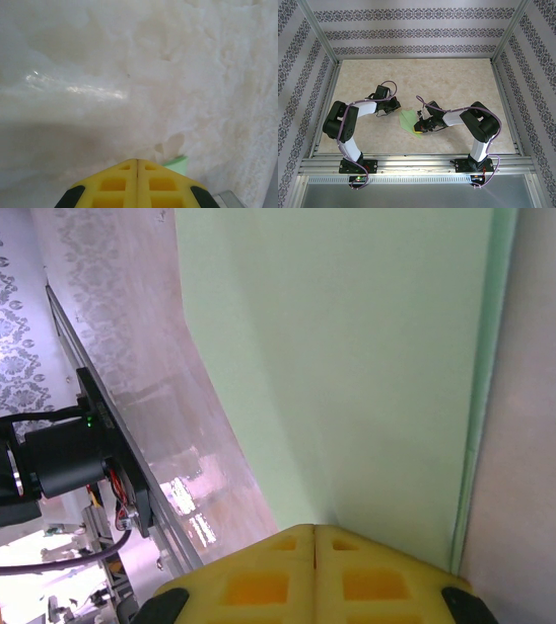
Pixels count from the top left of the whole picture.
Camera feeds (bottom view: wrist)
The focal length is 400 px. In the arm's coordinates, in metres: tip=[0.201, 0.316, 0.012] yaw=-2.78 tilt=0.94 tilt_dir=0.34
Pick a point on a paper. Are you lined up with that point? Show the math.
Paper: at (354, 331)
Where the gripper would land if it went straight down: (333, 535)
Error right in the image ≈ 0.005 m
Error up in the image ≈ 0.053 m
Image right, in the arm's axes = (cos(yaw), sin(yaw)) = (cos(-2.78), sin(-2.78)) = (-0.935, -0.354)
Image up, in the arm's axes = (-sin(yaw), cos(yaw)) = (0.354, -0.935)
Move = error right × image right + error up × image up = 0.005 × (-0.935, -0.354) + 0.053 × (0.354, -0.935) = (0.014, -0.051) m
New position = tip + move = (0.201, 0.316) + (0.014, -0.051) = (0.215, 0.265) m
Distance to move = √(0.014² + (-0.051)²) = 0.053 m
Lined up (within 0.02 m)? 0.053 ≥ 0.02, so no
